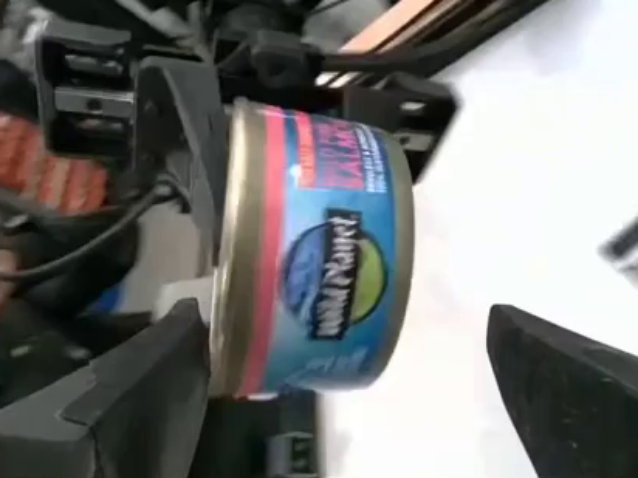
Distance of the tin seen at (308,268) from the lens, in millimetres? 106 mm.
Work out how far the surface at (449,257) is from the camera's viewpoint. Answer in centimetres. Depth: 53.3 cm.
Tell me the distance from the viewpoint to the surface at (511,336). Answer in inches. Depth: 3.8 in.
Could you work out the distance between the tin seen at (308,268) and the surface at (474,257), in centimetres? Estimated: 43.5 cm.
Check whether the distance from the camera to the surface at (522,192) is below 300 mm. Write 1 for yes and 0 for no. 0
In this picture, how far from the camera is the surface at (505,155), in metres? That's 0.527 m.
